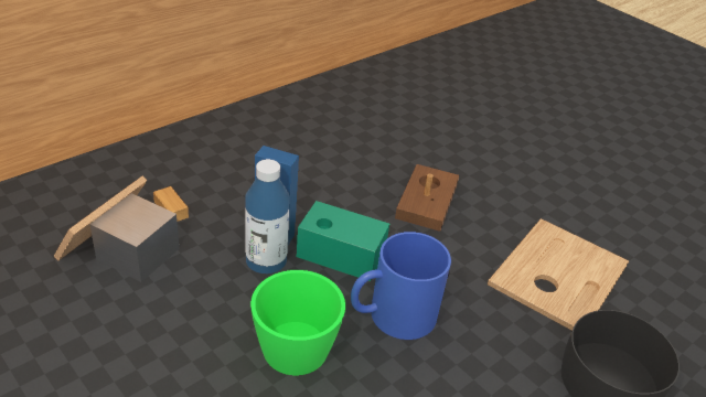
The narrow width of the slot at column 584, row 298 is 2.0 centimetres.
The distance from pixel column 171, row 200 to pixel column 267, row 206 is 21.4 centimetres.
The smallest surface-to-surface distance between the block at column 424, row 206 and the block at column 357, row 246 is 8.0 centimetres.
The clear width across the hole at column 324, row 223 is 2.3 centimetres.
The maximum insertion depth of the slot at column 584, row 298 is 0.8 centimetres.
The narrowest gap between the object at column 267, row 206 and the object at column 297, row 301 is 8.0 centimetres.
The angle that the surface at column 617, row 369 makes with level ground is 0 degrees.
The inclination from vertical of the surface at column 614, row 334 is 5 degrees.
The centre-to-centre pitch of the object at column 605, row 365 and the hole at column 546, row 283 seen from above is 16.6 centimetres.
